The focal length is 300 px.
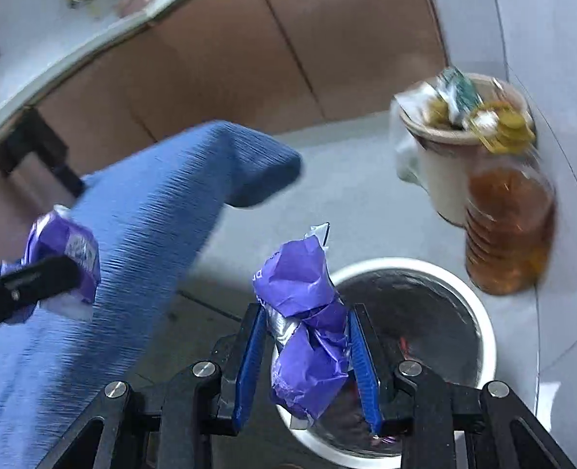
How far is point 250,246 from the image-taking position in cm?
91.1

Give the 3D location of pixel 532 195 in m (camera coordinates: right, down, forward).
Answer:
(0.386, -0.064, 0.356)

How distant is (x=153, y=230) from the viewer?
26.8 centimetres

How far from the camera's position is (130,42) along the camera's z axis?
2.574ft

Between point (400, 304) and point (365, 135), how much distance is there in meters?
0.77

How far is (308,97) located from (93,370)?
986mm

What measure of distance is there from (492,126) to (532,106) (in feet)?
0.61

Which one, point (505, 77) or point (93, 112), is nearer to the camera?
point (505, 77)

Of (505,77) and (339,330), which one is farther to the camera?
(505,77)

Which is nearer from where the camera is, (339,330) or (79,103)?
(339,330)

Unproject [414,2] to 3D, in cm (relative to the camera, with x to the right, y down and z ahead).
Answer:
(32.9, -63.2, 57.4)

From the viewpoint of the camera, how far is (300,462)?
444 mm

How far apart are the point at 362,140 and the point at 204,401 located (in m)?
1.06

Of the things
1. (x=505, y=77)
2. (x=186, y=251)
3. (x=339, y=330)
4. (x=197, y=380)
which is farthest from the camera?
(x=505, y=77)

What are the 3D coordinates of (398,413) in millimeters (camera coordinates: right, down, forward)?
(26, 44, 60)

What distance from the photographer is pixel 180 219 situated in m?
0.29

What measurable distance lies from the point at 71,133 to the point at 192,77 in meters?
0.54

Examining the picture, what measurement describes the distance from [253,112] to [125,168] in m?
0.73

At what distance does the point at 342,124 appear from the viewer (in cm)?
100.2

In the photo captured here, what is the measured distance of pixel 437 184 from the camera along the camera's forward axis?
1.911 feet

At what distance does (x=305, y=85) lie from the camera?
919 mm

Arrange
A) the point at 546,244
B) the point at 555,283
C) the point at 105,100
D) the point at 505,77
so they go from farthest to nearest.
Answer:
the point at 105,100 → the point at 505,77 → the point at 546,244 → the point at 555,283

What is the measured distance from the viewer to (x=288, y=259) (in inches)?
4.38
